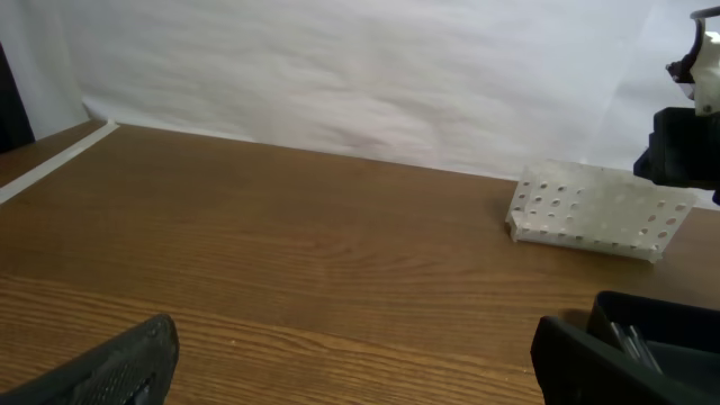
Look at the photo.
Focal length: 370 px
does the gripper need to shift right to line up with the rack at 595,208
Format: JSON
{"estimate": true}
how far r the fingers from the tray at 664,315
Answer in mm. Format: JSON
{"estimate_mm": 362}
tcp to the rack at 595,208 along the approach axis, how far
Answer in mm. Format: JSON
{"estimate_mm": 329}
